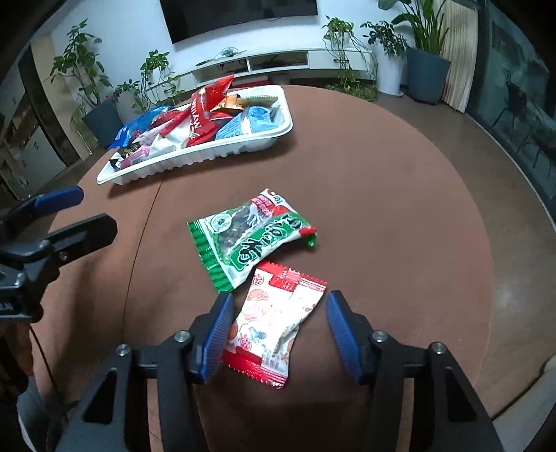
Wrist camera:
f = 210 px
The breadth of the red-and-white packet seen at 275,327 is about 3.6 centimeters.
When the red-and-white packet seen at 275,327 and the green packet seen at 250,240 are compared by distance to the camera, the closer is the red-and-white packet.
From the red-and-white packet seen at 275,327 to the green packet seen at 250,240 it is 5.9 centimeters.
